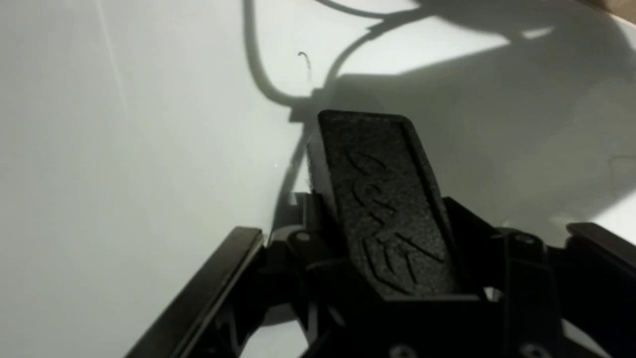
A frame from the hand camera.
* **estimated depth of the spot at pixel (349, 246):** 12.7 cm.
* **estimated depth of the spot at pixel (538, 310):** 8.2 cm.
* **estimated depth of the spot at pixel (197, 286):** 9.6 cm.
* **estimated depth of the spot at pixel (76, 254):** 17.9 cm.
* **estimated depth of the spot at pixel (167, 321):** 8.3 cm.
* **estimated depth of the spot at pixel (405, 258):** 12.7 cm.
